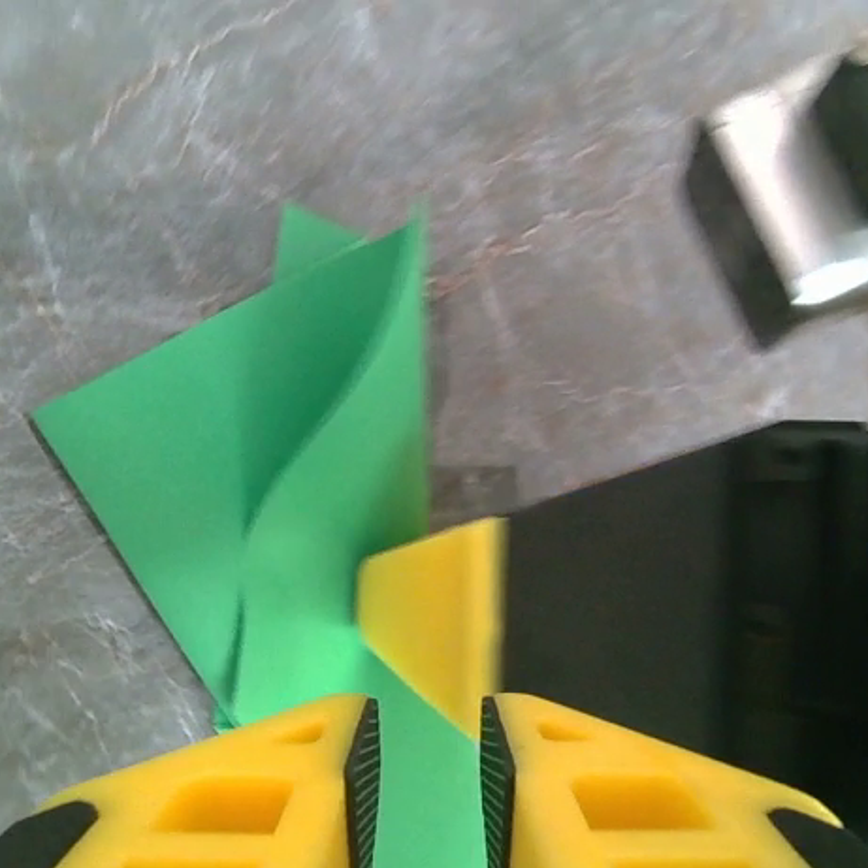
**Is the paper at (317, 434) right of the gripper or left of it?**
Left

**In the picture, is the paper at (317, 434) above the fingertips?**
Yes

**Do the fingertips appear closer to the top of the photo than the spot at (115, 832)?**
Yes

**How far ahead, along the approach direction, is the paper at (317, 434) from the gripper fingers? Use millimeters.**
57 mm

